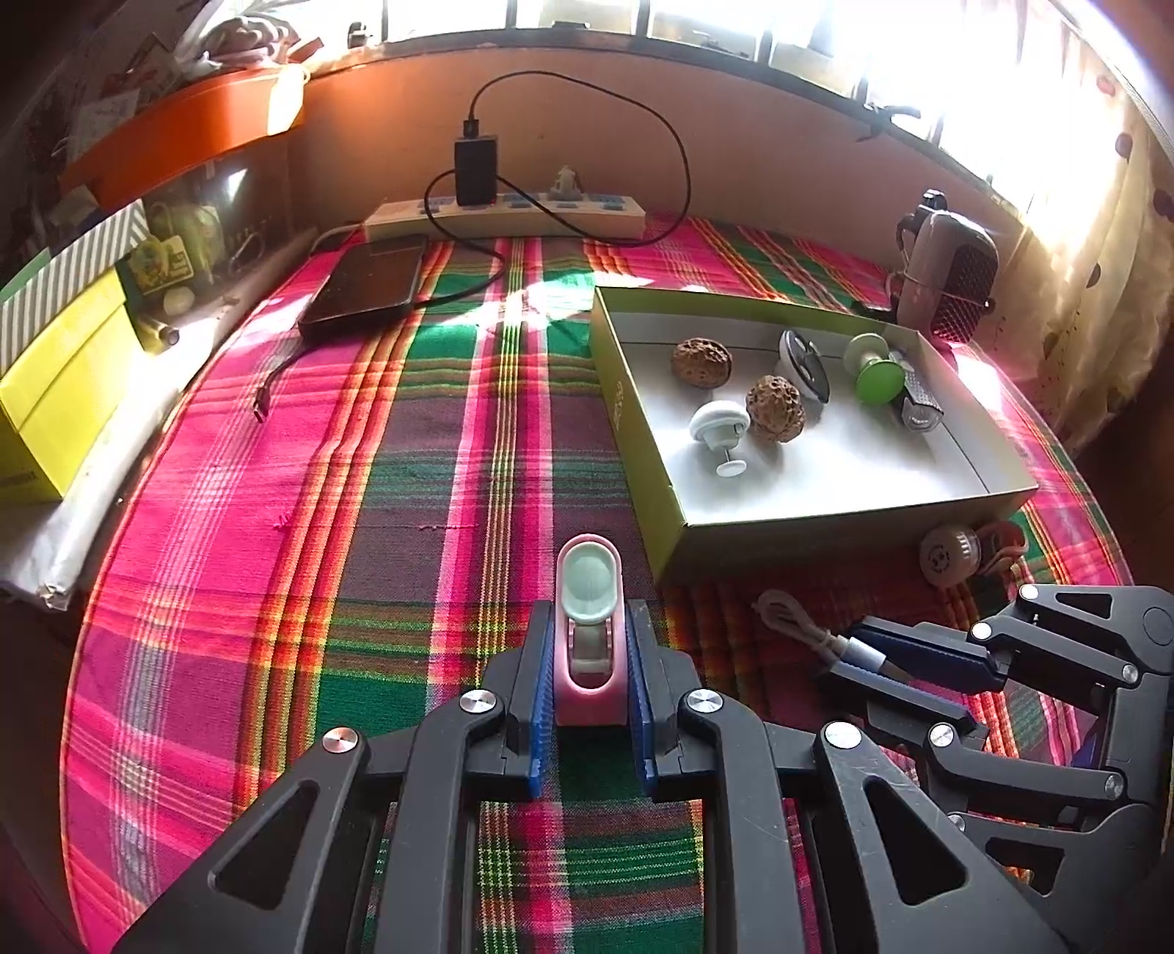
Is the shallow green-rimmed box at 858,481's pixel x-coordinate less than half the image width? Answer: no
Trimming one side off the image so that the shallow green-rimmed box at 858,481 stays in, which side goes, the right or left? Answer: left
